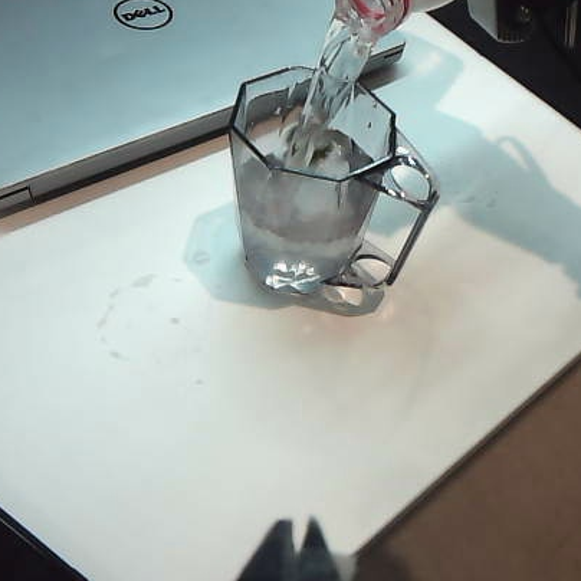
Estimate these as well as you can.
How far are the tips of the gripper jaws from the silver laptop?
16.4 inches

